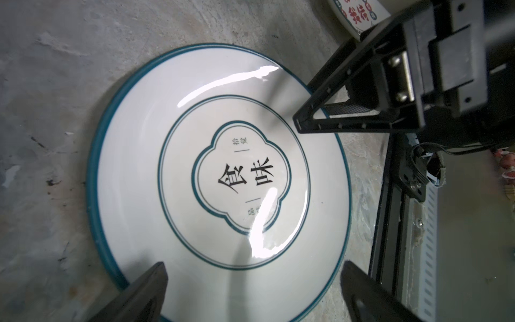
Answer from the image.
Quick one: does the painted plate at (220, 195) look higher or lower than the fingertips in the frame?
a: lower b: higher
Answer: b
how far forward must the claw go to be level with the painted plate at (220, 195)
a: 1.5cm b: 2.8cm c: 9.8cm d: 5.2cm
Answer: d
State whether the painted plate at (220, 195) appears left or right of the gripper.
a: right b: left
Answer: b
